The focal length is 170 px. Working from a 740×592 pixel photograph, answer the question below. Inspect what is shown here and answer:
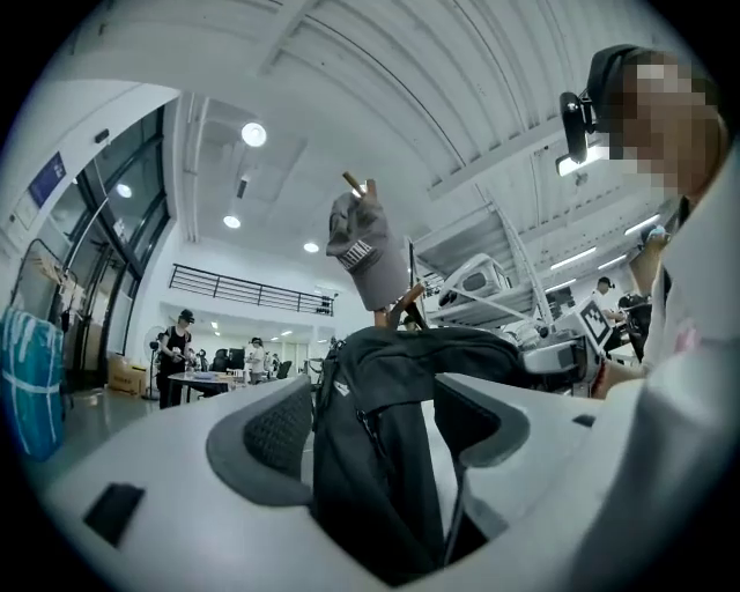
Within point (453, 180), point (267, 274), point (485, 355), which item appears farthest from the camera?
point (267, 274)

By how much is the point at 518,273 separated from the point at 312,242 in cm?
590.9

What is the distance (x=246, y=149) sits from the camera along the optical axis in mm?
2675

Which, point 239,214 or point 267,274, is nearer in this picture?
point 239,214

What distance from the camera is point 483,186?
1677 millimetres

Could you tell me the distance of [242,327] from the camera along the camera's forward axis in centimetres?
498.9

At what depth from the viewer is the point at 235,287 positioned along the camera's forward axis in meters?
4.680

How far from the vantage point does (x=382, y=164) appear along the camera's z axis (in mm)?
1444

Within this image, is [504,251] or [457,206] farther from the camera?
[457,206]

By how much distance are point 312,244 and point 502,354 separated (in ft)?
21.385

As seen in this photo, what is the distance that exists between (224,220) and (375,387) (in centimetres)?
645.7

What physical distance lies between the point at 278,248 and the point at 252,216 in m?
1.584

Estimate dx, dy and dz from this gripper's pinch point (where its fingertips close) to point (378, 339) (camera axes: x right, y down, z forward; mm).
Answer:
(-1, 4, 100)

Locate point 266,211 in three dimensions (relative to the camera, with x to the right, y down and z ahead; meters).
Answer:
(-3.123, -2.399, 4.366)

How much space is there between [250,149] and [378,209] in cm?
466.6

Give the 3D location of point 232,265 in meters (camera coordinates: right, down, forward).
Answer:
(-4.604, -0.905, 4.791)

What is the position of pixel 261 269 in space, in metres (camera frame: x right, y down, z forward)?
(-3.881, -0.799, 5.454)

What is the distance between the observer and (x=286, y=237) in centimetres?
548.6

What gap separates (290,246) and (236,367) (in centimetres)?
439.5

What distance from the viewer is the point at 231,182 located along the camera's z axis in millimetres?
3232

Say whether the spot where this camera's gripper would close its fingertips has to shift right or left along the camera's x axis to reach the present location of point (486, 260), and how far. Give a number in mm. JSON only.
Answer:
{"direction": "right", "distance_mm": 547}

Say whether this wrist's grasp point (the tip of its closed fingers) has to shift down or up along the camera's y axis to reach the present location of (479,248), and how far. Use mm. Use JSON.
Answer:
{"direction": "up", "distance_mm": 364}

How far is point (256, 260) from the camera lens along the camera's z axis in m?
5.411

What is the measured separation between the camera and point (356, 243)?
0.960 ft

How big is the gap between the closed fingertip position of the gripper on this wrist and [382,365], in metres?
0.085

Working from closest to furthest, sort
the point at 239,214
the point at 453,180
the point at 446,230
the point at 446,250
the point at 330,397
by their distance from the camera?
the point at 330,397 → the point at 446,230 → the point at 446,250 → the point at 453,180 → the point at 239,214

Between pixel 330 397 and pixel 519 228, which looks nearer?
pixel 330 397
